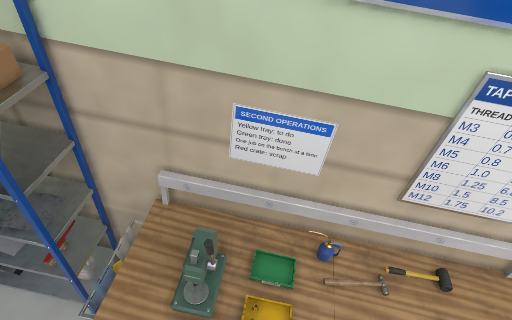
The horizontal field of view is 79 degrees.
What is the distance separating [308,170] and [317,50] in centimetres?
55.5

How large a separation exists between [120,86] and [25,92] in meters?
0.32

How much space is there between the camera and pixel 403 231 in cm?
148.8

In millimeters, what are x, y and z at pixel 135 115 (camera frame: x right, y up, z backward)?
(-526, 194, -1345)

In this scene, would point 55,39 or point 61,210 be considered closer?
point 55,39

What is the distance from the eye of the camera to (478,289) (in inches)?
61.34

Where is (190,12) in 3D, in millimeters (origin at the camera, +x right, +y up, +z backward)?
(-213, 480, -1004)

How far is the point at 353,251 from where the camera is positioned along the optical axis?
5.345ft

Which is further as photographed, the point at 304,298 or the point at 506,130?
the point at 304,298

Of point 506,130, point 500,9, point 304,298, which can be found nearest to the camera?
point 500,9

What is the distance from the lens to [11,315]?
200.1cm

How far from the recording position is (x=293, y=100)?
116.2cm

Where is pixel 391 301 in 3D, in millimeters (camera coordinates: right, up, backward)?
(642, -670, -1460)

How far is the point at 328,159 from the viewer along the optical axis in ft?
4.37

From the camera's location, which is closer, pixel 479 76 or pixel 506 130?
pixel 479 76

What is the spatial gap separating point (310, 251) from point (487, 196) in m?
0.82

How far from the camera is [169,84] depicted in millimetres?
1207

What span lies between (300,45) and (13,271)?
231.4cm

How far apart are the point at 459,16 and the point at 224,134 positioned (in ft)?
2.95

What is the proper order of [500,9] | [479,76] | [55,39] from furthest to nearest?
1. [55,39]
2. [479,76]
3. [500,9]

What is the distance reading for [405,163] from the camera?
1275 millimetres

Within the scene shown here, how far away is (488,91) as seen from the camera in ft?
3.28

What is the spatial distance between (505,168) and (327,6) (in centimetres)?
93.7
